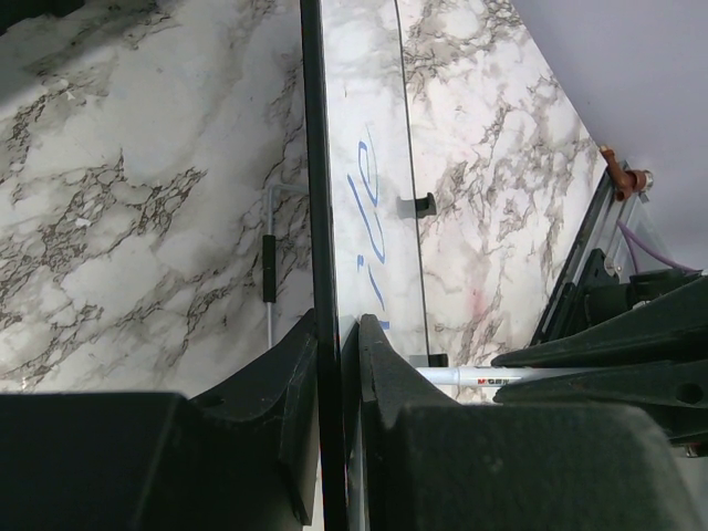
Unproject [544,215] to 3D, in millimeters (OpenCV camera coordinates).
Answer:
(255, -75, 585)

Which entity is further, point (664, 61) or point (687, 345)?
point (664, 61)

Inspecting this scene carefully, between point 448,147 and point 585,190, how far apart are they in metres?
0.298

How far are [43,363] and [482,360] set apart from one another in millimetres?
387

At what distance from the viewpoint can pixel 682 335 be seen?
0.175 metres

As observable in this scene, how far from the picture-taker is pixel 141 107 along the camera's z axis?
307 mm

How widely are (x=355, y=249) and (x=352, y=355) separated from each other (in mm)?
39

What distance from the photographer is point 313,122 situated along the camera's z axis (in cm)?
12.3

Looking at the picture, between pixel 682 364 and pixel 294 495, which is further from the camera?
pixel 682 364

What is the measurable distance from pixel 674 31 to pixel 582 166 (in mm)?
201

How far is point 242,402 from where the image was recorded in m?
0.074

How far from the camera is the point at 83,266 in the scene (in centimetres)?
27.2

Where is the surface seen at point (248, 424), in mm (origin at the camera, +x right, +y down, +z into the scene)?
(-13, 18, 50)

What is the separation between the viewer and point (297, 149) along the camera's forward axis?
0.377 m

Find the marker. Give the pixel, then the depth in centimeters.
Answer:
(487, 376), 21.2 centimeters

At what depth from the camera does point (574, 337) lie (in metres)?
0.203

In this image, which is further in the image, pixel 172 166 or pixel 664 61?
pixel 664 61

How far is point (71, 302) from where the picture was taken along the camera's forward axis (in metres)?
0.265
